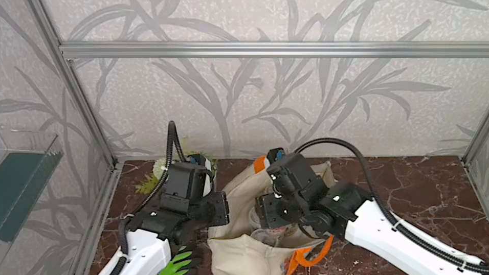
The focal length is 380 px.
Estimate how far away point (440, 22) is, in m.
0.938
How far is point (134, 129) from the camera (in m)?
1.187
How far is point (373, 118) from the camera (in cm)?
116.2
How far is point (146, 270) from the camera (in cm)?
52.6
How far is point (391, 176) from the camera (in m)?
1.193
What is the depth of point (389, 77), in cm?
105.6
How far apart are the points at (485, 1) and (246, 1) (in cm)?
56.8
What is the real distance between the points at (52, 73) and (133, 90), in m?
0.197
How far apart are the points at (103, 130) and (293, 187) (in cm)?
81.2
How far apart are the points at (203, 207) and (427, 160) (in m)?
0.853
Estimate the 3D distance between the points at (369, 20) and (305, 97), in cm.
26.6
